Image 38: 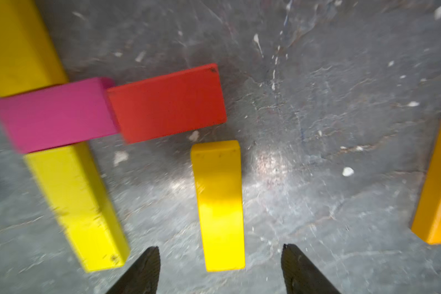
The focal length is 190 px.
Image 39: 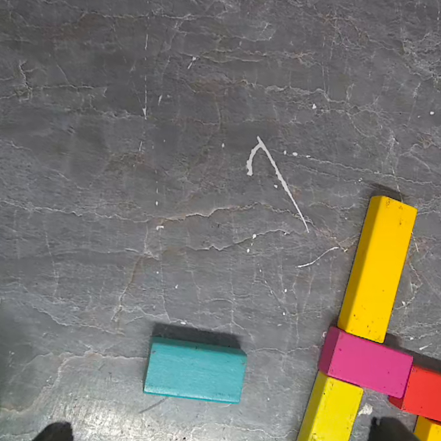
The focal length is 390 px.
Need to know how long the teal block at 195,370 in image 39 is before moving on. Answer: 60 millimeters
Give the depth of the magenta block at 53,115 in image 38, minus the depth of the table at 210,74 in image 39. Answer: -156 millimeters
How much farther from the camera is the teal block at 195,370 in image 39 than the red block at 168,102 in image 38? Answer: 137 millimeters
